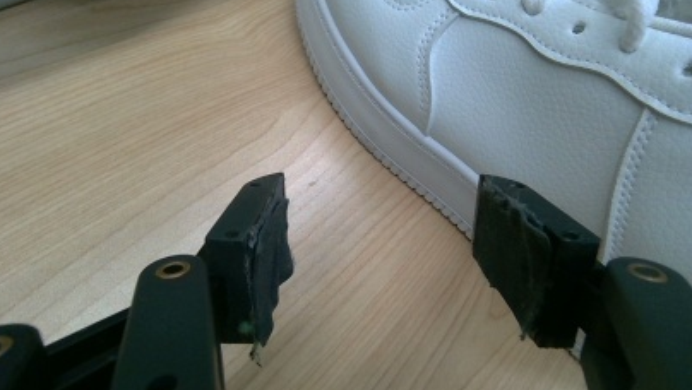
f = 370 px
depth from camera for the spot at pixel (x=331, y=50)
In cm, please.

17.0 centimetres

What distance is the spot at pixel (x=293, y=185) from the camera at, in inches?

6.4 inches

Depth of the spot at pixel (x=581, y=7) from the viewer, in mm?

117 millimetres

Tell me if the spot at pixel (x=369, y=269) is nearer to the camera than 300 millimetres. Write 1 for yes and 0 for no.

1

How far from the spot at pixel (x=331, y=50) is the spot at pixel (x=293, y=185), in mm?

64 millimetres

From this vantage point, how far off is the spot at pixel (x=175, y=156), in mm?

154 millimetres

